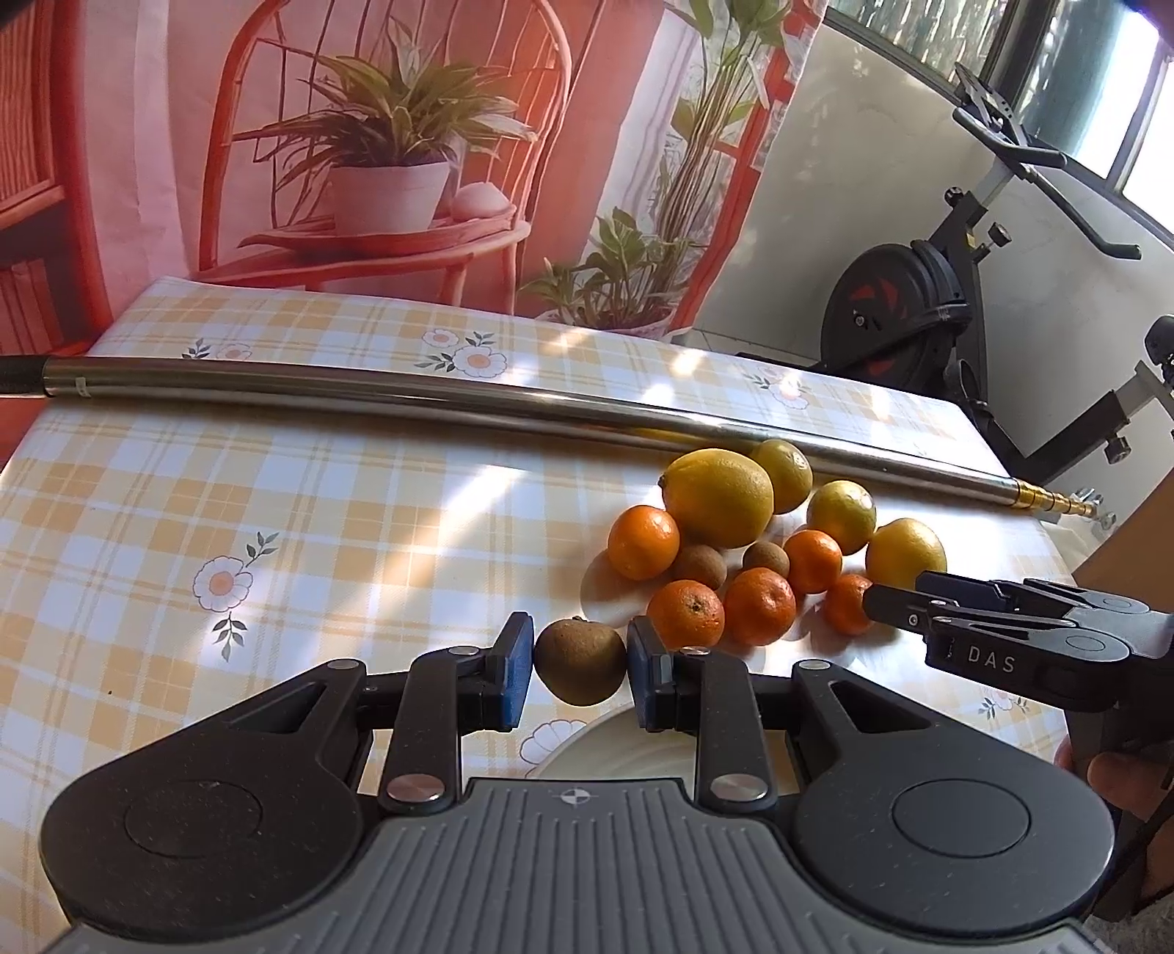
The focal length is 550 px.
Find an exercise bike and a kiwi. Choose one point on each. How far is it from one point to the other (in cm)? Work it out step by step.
Exercise bike: at (946, 293), depth ≈ 95.1 cm
Kiwi: at (579, 663), depth ≈ 13.7 cm
Gap across the image ≈ 95.7 cm
Depth gap = 95.1 - 13.7 = 81.4 cm
Distance = √(gap across the image² + depth gap²) = √(95.7² + 81.4²) = 125.6 cm
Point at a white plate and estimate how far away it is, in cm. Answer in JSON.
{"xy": [624, 748], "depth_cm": 20.2}
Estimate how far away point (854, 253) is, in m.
1.334
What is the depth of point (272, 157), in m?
0.392
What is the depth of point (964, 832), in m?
0.043
